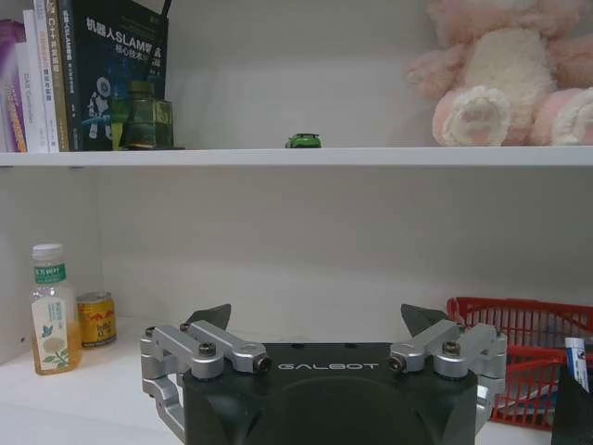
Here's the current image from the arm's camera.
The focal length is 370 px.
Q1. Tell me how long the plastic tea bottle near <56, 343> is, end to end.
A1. about 8.1 inches

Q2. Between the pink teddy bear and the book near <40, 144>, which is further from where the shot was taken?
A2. the book

